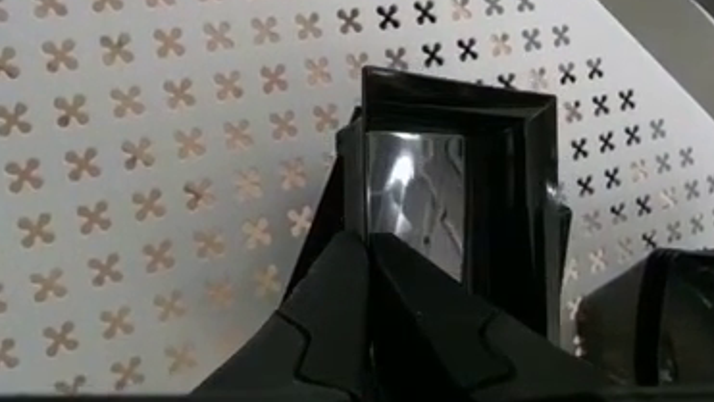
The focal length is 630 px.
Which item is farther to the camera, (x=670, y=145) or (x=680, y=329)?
(x=670, y=145)

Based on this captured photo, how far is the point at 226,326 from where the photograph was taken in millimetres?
142

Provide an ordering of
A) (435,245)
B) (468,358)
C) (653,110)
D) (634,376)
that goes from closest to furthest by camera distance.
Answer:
(468,358)
(435,245)
(634,376)
(653,110)

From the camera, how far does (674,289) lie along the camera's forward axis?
0.509 feet

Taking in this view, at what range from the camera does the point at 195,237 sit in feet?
0.45

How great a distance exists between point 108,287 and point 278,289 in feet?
0.12

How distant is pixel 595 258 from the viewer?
19.2 centimetres

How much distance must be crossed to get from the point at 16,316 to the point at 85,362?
0.02 m

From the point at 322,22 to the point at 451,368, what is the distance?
0.344 ft

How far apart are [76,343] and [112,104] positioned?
0.164 ft

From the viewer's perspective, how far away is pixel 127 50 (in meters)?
0.13

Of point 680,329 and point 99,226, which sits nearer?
point 99,226

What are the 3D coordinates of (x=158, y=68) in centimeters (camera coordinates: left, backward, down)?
(4.3, -13.2, -2.9)

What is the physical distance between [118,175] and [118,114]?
0.043 ft

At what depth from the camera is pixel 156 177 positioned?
0.437 ft

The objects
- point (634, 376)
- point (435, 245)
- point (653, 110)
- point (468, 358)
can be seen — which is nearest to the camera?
point (468, 358)

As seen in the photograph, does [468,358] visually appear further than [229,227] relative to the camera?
No

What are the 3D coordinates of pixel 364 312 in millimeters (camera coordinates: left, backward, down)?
(-1, -78, 14)

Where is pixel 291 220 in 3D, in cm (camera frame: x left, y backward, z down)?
(1.6, -14.8, 0.4)

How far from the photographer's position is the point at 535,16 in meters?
0.18

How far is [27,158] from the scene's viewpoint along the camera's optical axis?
0.399 feet

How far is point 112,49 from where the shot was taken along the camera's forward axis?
128mm

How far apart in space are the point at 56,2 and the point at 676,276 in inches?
6.01
